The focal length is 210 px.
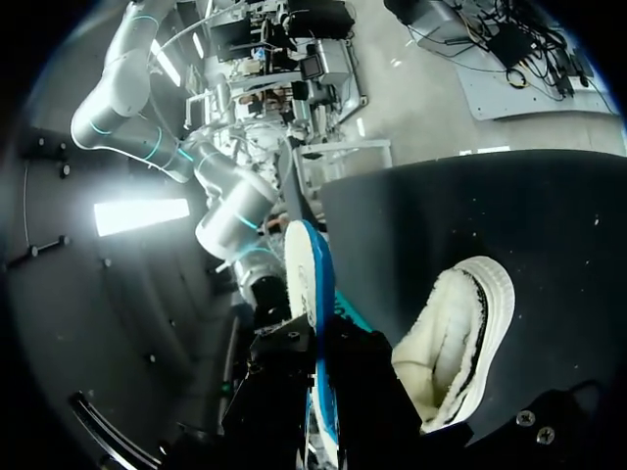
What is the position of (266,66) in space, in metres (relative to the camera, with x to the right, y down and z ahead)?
(-0.555, -1.864, 1.565)

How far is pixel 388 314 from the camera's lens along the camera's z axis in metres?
0.385

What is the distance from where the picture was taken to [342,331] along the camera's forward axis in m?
0.093

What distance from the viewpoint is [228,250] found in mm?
366

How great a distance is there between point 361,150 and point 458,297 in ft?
5.619

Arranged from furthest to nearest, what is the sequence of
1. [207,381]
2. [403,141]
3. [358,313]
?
[207,381] > [403,141] > [358,313]

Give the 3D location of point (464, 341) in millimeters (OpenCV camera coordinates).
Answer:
(164, 113, 170)

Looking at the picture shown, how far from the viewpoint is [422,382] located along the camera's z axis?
7.25 inches

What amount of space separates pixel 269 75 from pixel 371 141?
3.807 ft

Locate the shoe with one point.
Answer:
[459, 334]

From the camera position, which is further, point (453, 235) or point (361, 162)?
point (361, 162)

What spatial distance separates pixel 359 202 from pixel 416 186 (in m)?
0.187

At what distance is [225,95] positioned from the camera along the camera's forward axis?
4.035ft

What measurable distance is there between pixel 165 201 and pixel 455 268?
2804 millimetres

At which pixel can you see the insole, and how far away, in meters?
(305, 274), 0.116 meters

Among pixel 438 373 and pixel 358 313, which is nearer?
pixel 438 373

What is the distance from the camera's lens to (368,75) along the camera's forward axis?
1.206 meters

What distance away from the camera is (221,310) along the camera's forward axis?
4.171 metres

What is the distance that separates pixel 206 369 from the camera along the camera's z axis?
2.775 meters
